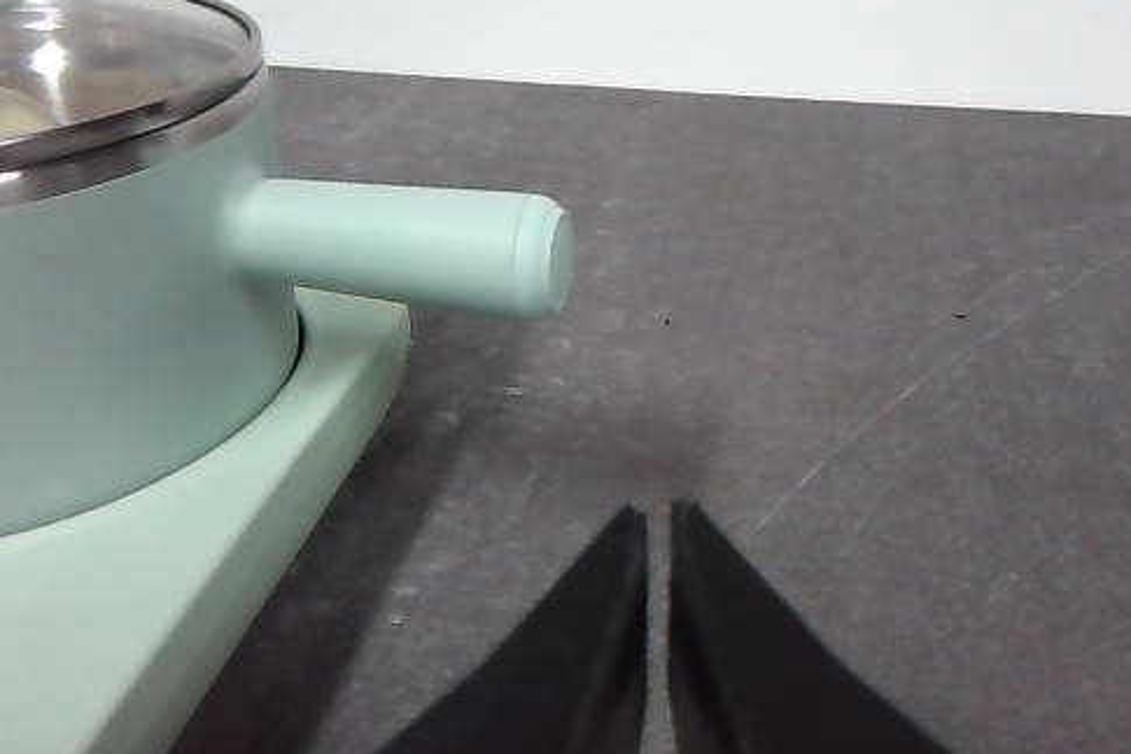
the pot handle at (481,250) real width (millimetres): 28
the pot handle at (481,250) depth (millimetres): 249
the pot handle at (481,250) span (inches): 3.3
